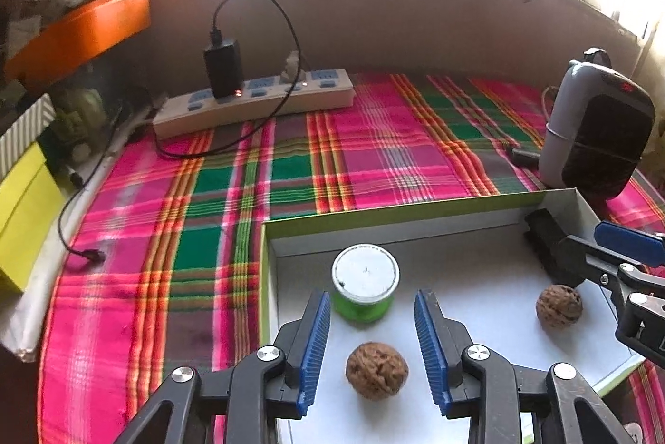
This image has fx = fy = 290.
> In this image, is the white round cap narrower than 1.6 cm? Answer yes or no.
No
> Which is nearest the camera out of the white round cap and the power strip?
white round cap
